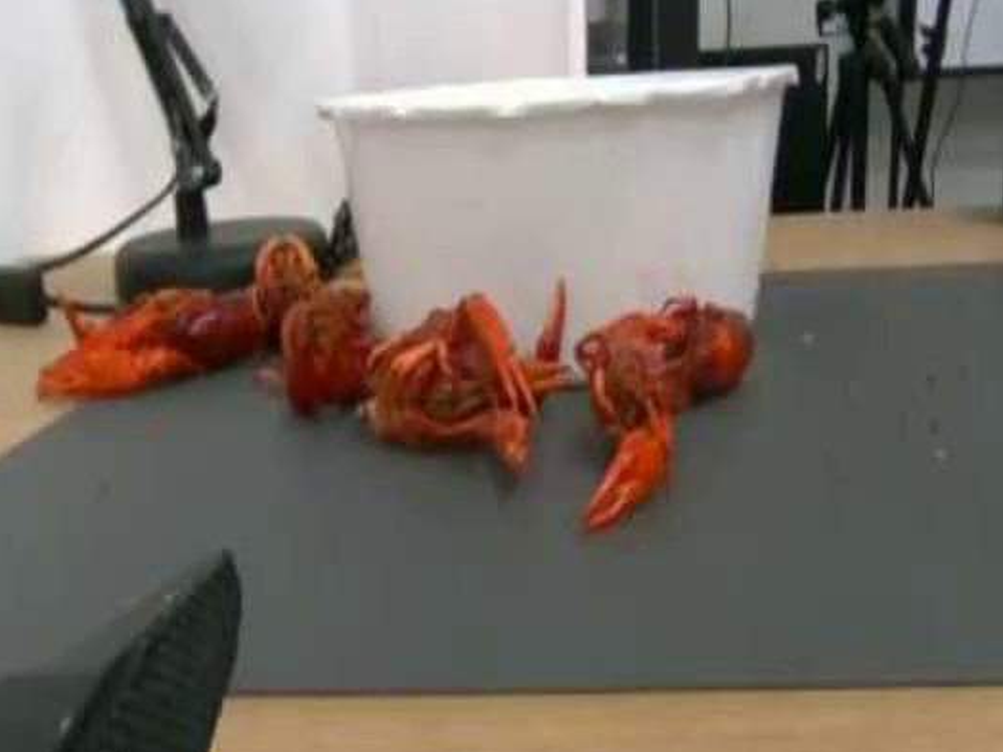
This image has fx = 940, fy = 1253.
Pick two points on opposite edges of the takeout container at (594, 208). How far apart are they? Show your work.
Physical size ≈ 17.9 cm
Edges: (355, 222), (768, 199)
Size in pixels = √((768 − 355)² + (222 − 199)²) = 414 px
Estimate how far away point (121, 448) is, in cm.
36.0
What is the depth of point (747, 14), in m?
2.576
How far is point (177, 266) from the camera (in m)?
0.595
